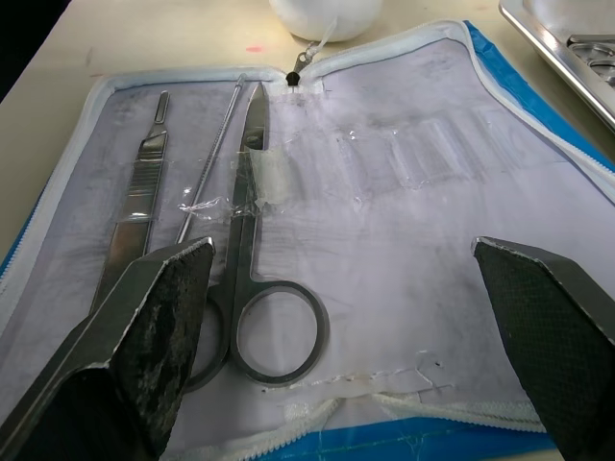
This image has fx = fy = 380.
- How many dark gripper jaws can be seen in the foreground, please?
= There are two gripper jaws.
- From this vantage point, how far off is the scalpel handle at [137, 197]? (in centimetres) Just the number.
= 12.3
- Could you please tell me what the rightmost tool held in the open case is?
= A pair of scissors
- Could you work out the distance between the point at [407, 442] and the scalpel handle at [137, 197]? (in centimetres) Just the number.
= 10.4
- Can you tell how far the probe at [209, 168] is from the camera? (in centimetres) Just the number.
= 13.2
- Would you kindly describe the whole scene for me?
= An open zippered case with a pale lining and a blue exterior lies on a light-coloured table. Its left side holds a scalpel handle, a thin metal probe and a pair of scissors, while the clear loops on the right look empty. Part of a metal tray is visible at the upper right, and dark gripper jaws show in the foreground.
